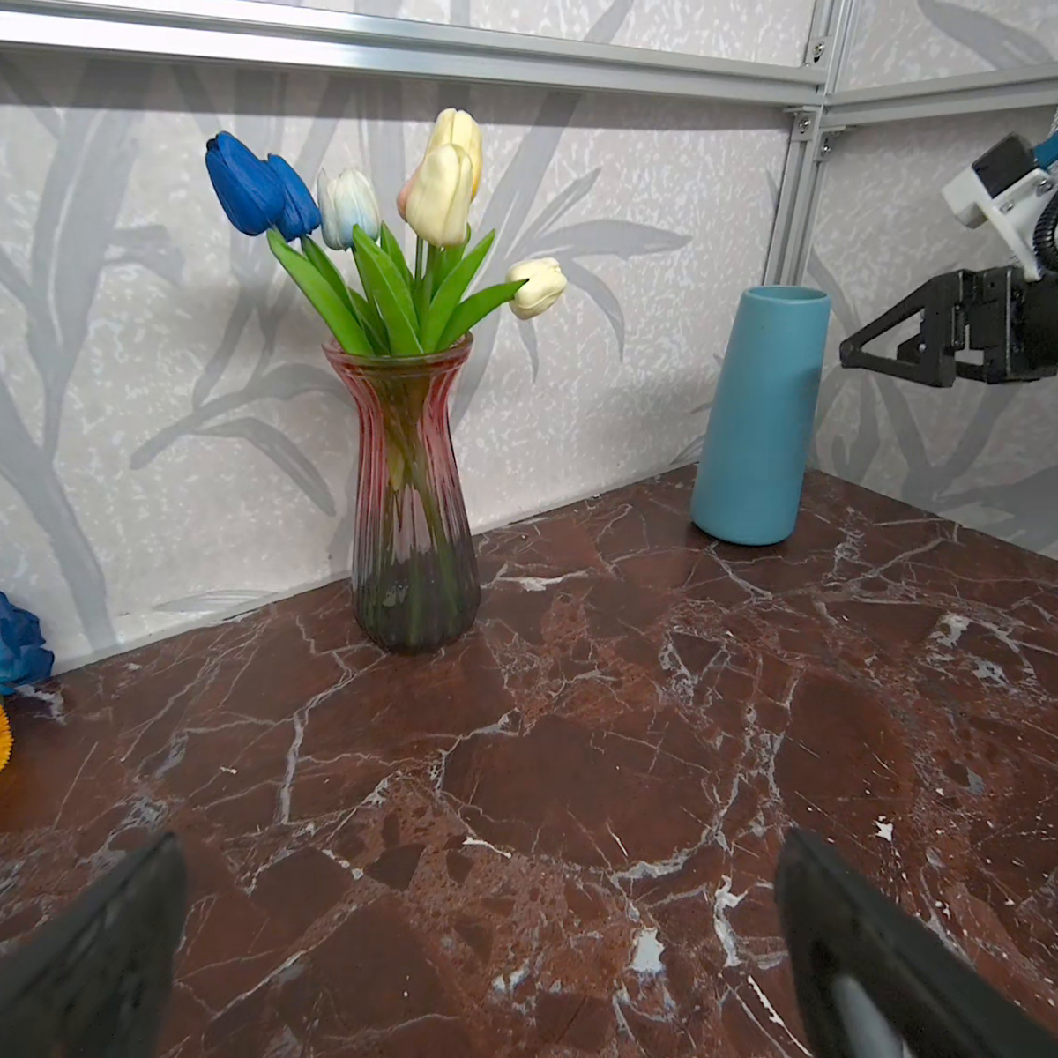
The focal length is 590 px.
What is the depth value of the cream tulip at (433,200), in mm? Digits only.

297

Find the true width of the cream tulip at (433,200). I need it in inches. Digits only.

1.4

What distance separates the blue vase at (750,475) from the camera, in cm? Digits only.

55.3

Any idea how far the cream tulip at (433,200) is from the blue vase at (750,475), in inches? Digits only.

15.4

